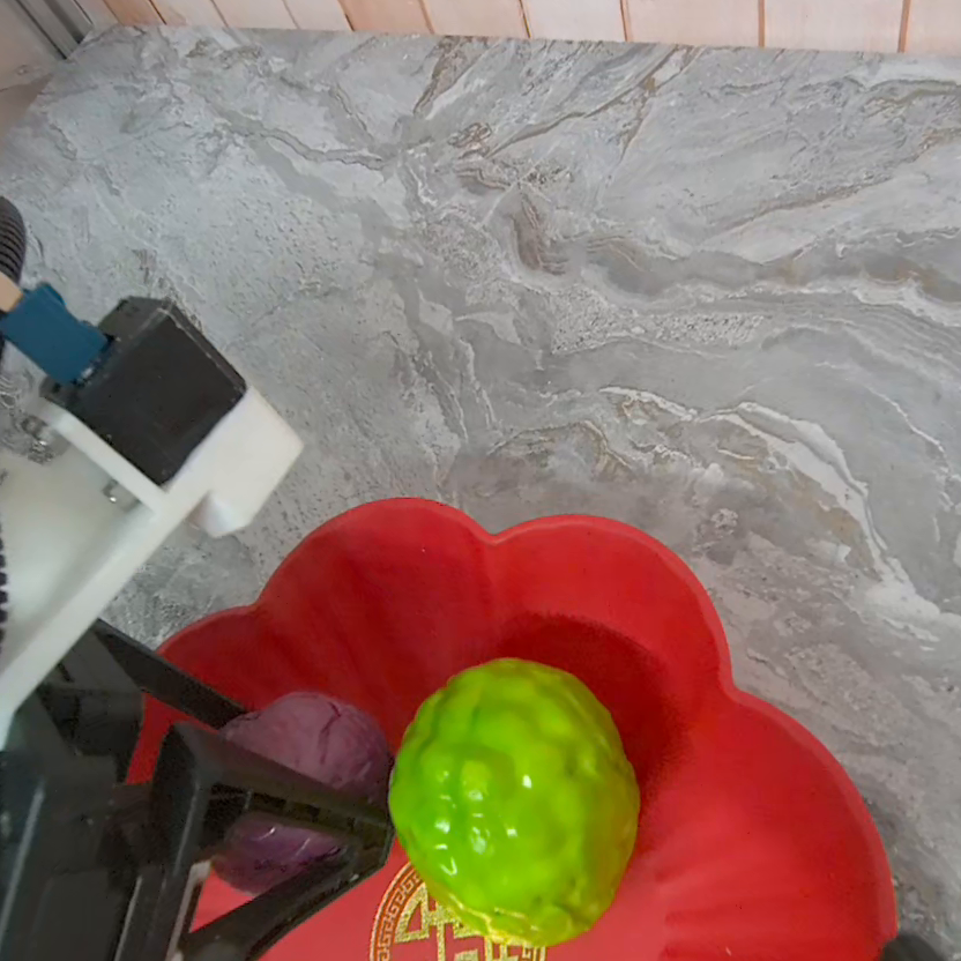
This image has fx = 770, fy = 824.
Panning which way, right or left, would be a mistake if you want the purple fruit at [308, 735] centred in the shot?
right
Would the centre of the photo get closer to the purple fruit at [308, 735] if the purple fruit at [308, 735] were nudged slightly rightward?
yes
